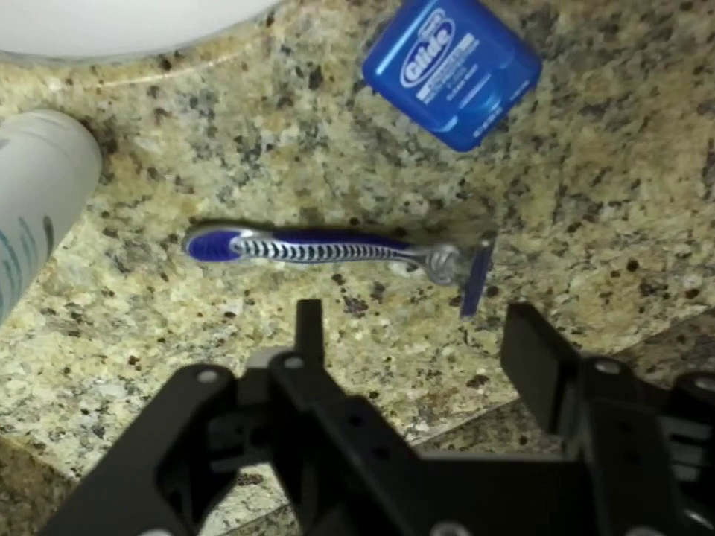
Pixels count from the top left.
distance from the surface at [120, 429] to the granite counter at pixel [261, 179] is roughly 175 millimetres
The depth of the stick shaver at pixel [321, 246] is 226 millimetres.
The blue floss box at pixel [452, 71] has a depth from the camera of 182 millimetres.
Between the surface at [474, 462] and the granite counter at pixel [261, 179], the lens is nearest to the surface at [474, 462].
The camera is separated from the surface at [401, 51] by 177 millimetres.
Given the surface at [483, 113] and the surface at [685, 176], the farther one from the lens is the surface at [685, 176].
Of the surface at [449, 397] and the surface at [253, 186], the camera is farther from the surface at [449, 397].
